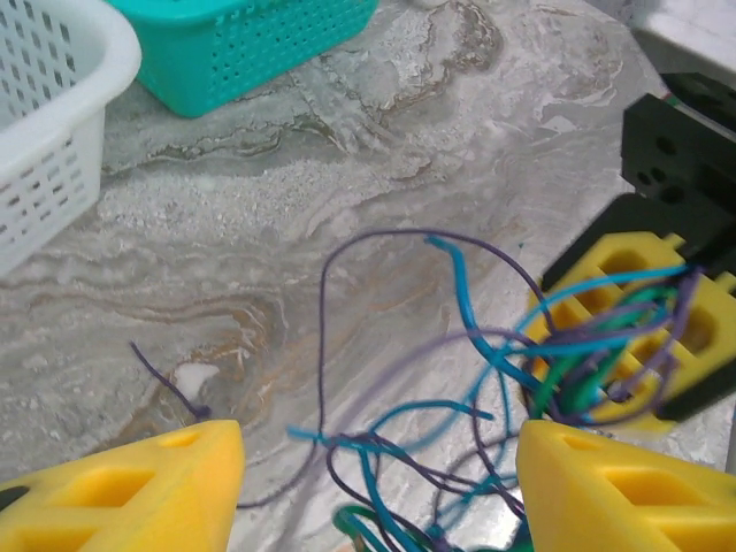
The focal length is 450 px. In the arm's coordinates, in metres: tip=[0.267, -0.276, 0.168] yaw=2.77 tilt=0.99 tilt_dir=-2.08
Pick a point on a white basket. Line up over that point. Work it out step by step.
White basket: at (70, 52)
Going straight down, the gripper lands at: (319, 498)
Gap right in the picture ≈ -0.137 m
Gap up in the picture ≈ 0.178 m
Picture right, in the arm's axes = (cos(yaw), sin(yaw)) = (cos(2.77), sin(2.77)) = (-0.932, 0.363)
Picture up, in the arm's axes = (-sin(yaw), cos(yaw)) = (-0.363, -0.932)
Move = gap right * picture right + gap up * picture up = -0.137 * (-0.932, 0.363) + 0.178 * (-0.363, -0.932) = (0.063, -0.216) m
Target = tip + move = (0.267, -0.276) + (0.063, -0.216) = (0.330, -0.492) m
Distance to move = sqrt(0.063^2 + (-0.216)^2) = 0.225 m
Lined up to begin with (within 0.02 m)? 0.225 >= 0.02, so no
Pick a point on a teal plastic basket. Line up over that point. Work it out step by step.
Teal plastic basket: at (211, 51)
Going straight down, the gripper lands at: (319, 498)
Gap right in the picture ≈ -0.083 m
Gap up in the picture ≈ 0.220 m
Picture right, in the arm's axes = (cos(yaw), sin(yaw)) = (cos(2.77), sin(2.77)) = (-0.932, 0.363)
Picture up, in the arm's axes = (-sin(yaw), cos(yaw)) = (-0.363, -0.932)
Move = gap right * picture right + gap up * picture up = -0.083 * (-0.932, 0.363) + 0.220 * (-0.363, -0.932) = (-0.003, -0.235) m
Target = tip + move = (0.267, -0.276) + (-0.003, -0.235) = (0.264, -0.511) m
Distance to move = sqrt((-0.003)^2 + (-0.235)^2) = 0.235 m
Lined up to begin with (within 0.02 m)? 0.235 >= 0.02, so no
